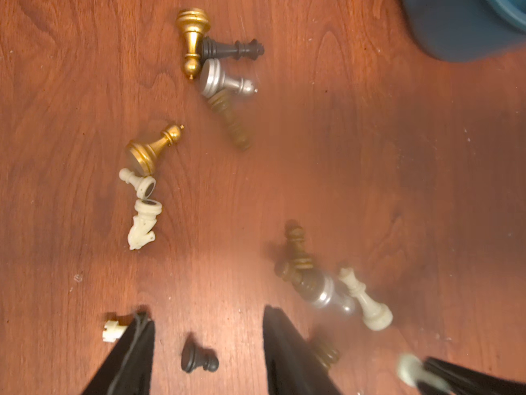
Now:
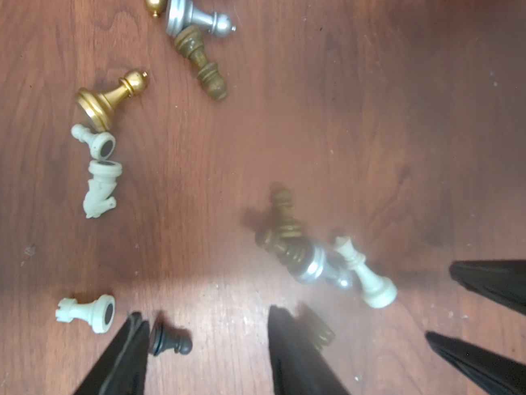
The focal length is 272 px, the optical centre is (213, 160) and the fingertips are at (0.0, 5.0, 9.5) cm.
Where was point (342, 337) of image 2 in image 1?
[346, 356]
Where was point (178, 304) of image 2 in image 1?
[205, 326]
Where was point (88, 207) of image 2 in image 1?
[132, 240]
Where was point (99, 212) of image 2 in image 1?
[141, 245]
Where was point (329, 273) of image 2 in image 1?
[336, 300]
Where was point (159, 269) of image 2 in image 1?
[190, 295]
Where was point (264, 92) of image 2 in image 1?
[280, 144]
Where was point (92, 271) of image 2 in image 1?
[132, 297]
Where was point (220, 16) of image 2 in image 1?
[245, 81]
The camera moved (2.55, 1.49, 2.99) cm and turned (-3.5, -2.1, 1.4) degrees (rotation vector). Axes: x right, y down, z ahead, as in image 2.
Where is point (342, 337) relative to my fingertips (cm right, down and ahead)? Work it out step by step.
In image 1: (346, 356)
Lens distortion: small, but non-square pixels can throw off triangulation
Depth ≈ 17.3 cm
Right of the camera ≈ 8.3 cm
Down from the camera ≈ 10.6 cm
Offset = (right, down, depth) - fingertips = (8.3, 10.6, 17.3) - (0.0, 5.0, 9.5) = (8.3, 5.6, 7.8) cm
Would the fingertips close on that exact spot? no
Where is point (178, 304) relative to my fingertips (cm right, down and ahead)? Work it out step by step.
In image 1: (205, 326)
Lens distortion: small
Without the rotation = (205, 326) rotated by (3.5, 2.1, -1.4) degrees = (219, 304)
Shift in x = 219 - 178 = 41 px
Pixels from centre = 219 - 213 = 6 px
Depth = (focal length * move right - pixels from centre * move ahead) / shift = (272 * 2.55 - 6 * 2.99) / 41 = (693.6 - 17.94) / 41 = 675.66 / 41 = 16.5 cm
Right of the camera ≈ -2.1 cm
Down from the camera ≈ 8.2 cm
Offset = (right, down, depth) - fingertips = (-2.1, 8.2, 16.5) - (0.0, 5.0, 9.5) = (-2.1, 3.2, 7.0) cm
Would the fingertips close on that exact spot? no
